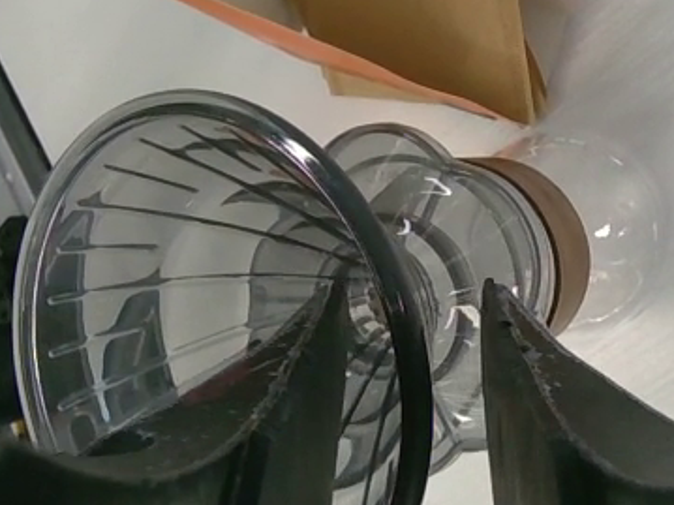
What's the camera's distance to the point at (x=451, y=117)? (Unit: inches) 13.1 inches
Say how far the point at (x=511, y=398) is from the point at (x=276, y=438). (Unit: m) 0.028 metres
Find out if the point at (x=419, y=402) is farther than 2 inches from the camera yes
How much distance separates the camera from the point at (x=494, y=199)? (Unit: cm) 18.7 centimetres
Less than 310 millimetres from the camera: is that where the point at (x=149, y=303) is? yes
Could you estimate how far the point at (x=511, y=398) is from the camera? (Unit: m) 0.088 metres
